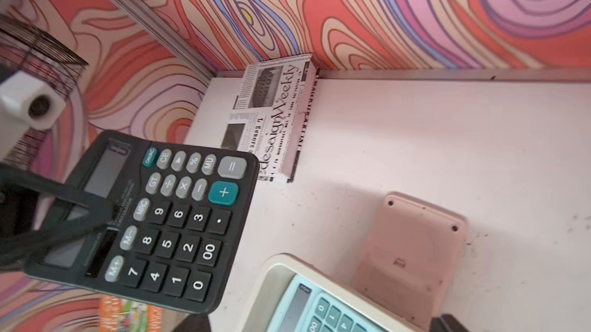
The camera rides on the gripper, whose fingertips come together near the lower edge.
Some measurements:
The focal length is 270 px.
<question>left or right for the pink calculator</question>
<answer>right</answer>
<question>Measured only along the gripper's pointing direction, how far away from the fingertips is the pink calculator, in metres?</question>
<answer>0.230 m</answer>
